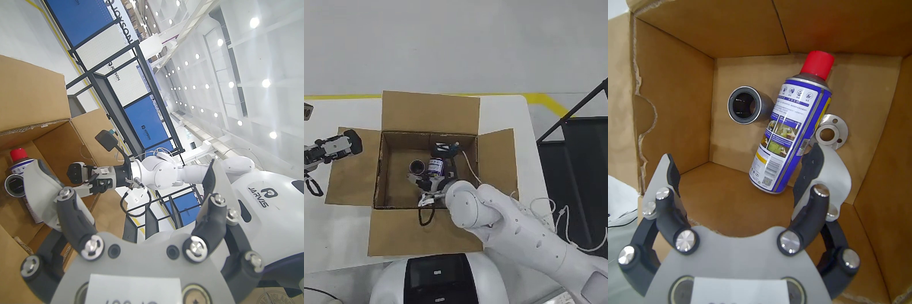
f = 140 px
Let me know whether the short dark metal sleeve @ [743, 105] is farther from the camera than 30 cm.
no
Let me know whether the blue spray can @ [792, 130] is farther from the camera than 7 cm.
yes
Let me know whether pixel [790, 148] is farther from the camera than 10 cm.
yes
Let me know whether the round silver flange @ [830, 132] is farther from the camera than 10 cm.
yes
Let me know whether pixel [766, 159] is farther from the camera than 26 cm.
no
